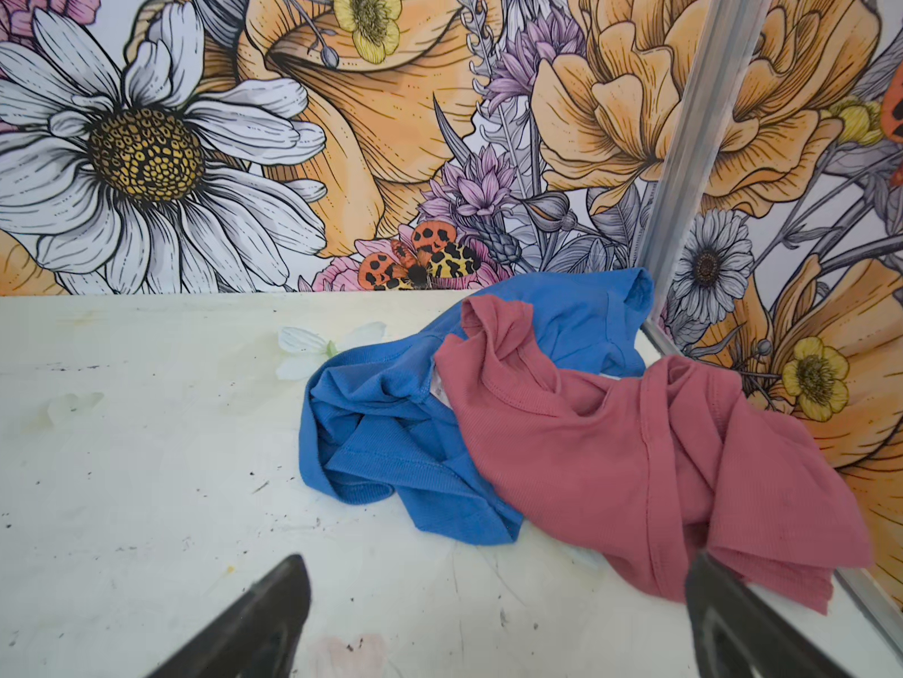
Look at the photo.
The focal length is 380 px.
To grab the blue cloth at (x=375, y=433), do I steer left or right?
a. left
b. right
a

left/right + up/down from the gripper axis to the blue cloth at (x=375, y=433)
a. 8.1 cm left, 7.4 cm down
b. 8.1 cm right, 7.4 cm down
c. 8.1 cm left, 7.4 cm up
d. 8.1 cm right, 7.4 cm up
a

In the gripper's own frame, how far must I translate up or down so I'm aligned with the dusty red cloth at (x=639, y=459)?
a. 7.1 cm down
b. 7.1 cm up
a

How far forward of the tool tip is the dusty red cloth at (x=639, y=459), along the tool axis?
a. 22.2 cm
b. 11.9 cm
b

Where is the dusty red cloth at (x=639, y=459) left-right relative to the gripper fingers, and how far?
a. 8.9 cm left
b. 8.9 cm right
b

